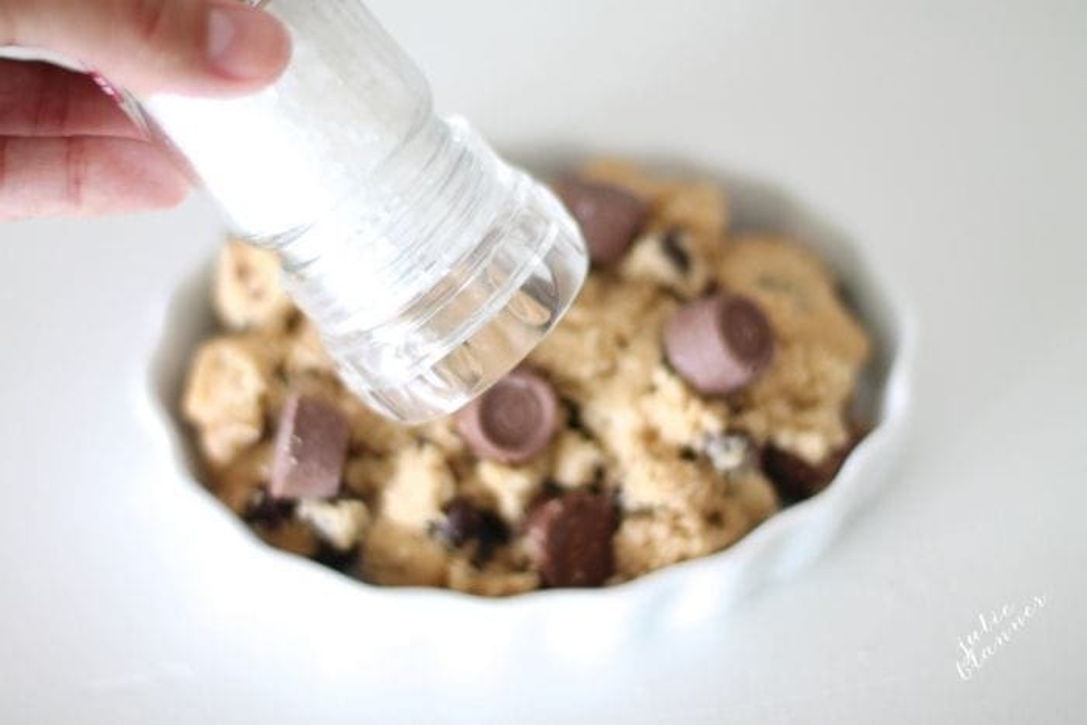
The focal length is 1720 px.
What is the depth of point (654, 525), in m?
0.331
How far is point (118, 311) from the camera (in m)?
0.401
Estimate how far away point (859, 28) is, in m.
0.433
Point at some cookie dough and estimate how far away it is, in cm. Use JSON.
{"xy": [559, 416], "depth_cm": 34.3}
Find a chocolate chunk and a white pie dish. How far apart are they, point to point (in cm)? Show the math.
Chocolate chunk: at (719, 343), depth ≈ 33.3 cm
White pie dish: at (676, 579), depth ≈ 31.9 cm
Gap across the image ≈ 4.5 cm
Depth gap = 33.3 - 31.9 = 1.4 cm
Distance = sqrt(gap across the image^2 + depth gap^2) = sqrt(4.5^2 + 1.4^2) = 4.7 cm
